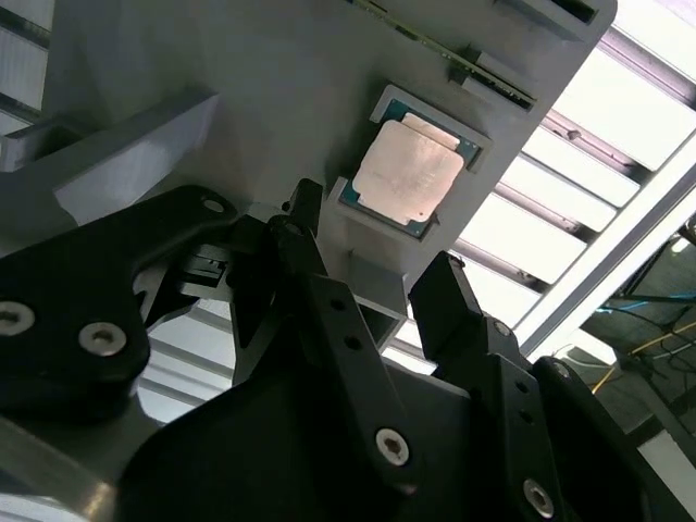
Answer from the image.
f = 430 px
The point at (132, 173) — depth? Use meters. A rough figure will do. 0.14 m.
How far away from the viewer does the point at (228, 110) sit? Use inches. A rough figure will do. 8 in.
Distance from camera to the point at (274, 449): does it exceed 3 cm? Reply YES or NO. YES.
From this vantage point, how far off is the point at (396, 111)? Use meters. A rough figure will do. 0.19 m.
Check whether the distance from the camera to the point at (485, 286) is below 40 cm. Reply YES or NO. YES.
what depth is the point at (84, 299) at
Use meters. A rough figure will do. 0.07 m.
